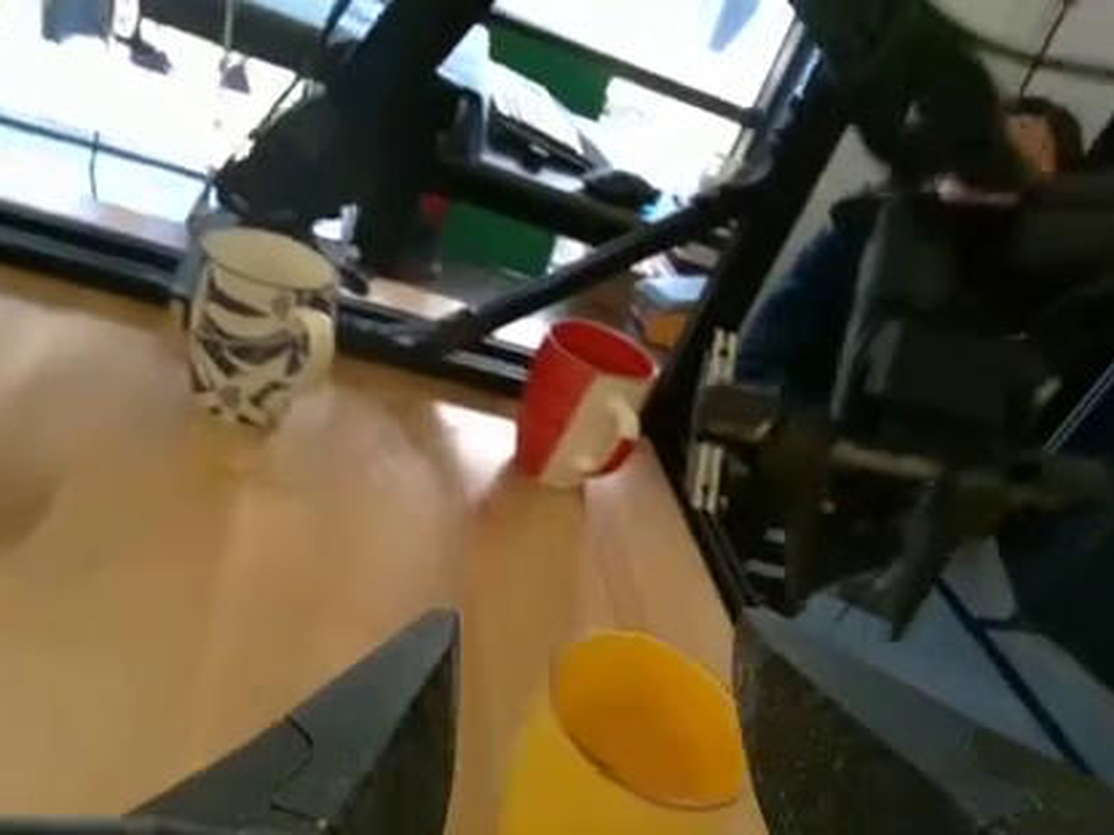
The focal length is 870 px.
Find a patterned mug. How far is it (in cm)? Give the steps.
Pixel: (258, 322)
Edges: (256, 424), (266, 231)
Span in pixels = √((266 - 256)² + (424 - 231)²) = 193 px
True span ≈ 12.4 cm
Depth = focal length × true span / span in pixels = 870 × 12.4 / 193 = 55.9 cm
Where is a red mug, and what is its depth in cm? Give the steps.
Pixel: (593, 370)
Edges: (562, 486), (603, 328)
Span in pixels = √((603 - 562)² + (486 - 328)²) = 163 px
True span ≈ 12.0 cm
Depth = focal length × true span / span in pixels = 870 × 12.0 / 163 = 64.0 cm
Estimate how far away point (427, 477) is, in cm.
60.6
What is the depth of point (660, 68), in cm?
345.8
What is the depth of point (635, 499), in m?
0.689
